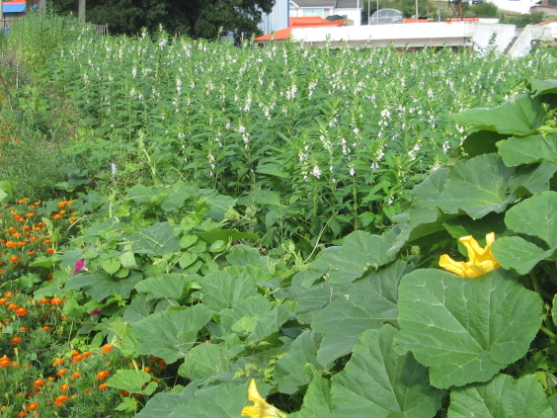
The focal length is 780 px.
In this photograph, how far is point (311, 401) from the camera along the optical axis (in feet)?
6.42

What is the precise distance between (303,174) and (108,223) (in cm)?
118

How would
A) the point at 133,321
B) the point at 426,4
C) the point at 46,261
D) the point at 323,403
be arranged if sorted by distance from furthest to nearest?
the point at 426,4 > the point at 46,261 > the point at 133,321 > the point at 323,403

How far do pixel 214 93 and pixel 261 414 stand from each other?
5136 millimetres

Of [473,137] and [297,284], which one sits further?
[297,284]

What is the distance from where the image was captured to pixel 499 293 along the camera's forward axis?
1.66 m

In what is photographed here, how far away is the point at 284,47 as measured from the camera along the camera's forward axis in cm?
1032

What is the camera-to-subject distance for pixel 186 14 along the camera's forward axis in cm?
4167

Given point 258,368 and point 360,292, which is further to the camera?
point 258,368

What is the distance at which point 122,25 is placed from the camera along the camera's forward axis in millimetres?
40584

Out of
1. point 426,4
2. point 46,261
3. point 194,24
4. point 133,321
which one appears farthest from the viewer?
point 426,4

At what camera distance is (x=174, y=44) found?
10.8 metres

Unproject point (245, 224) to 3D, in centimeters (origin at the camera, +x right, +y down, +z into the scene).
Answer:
(-20, 9, 468)

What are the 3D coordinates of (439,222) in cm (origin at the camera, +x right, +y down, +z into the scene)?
(42, 4, 203)

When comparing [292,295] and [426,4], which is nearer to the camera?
[292,295]

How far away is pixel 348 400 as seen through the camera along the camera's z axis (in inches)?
68.7

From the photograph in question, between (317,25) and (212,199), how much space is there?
44607 millimetres

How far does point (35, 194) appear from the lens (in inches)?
225

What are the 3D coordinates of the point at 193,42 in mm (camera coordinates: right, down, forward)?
(-1349, -2624, 12201)

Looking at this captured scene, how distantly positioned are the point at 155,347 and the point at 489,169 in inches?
56.1

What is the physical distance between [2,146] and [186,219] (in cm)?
342

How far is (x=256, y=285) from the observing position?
3215 mm

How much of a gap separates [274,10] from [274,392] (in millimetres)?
57430
